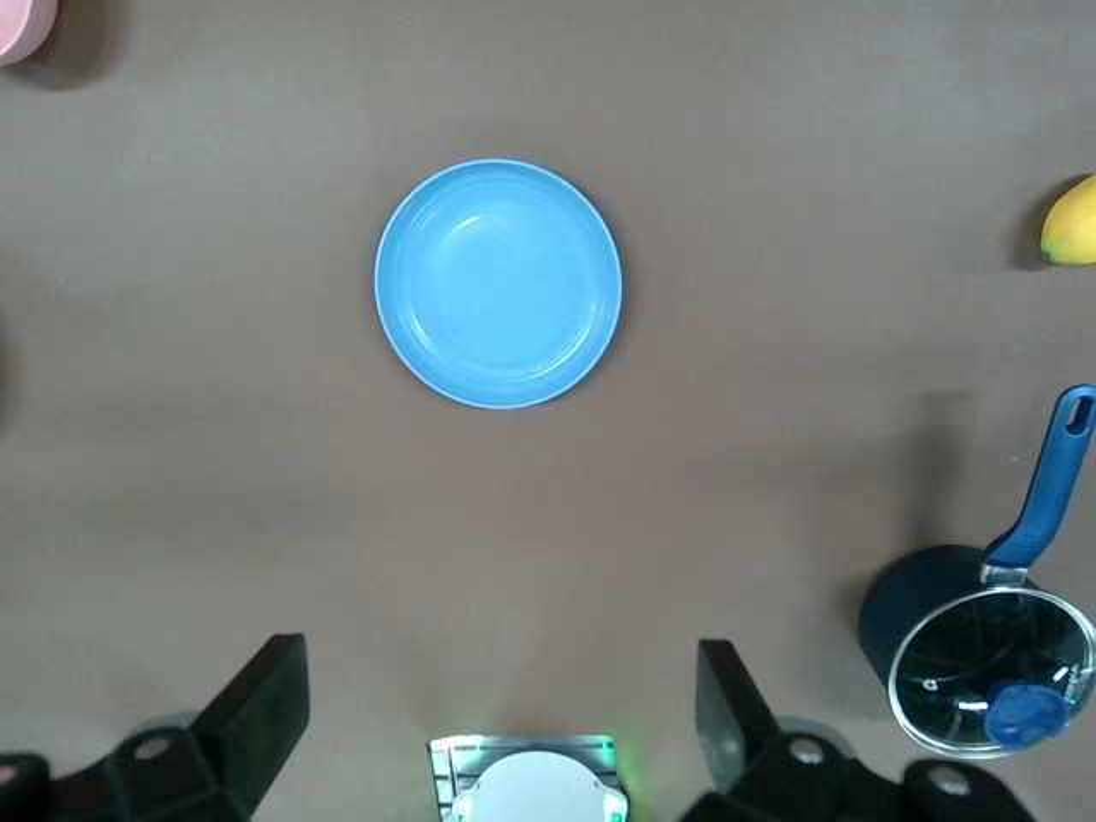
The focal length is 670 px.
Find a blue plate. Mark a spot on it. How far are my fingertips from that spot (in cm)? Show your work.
Where the fingertips would meet: at (508, 655), depth ~ 16.4 cm
Blue plate: at (497, 256), depth ~ 53.9 cm
Forward = object depth - fingertip depth = 53.9 - 16.4 = 37.5 cm
Right of the fingertips ~ -3.4 cm
Down from the fingertips ~ -18.8 cm
Straight-line distance = sqrt(forward**2 + right**2 + down**2) = sqrt(37.5**2 + (-3.4)**2 + (-18.8)**2) = 42.1 cm
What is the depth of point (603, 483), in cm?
60.3
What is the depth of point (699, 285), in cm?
54.8
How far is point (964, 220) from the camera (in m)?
0.525
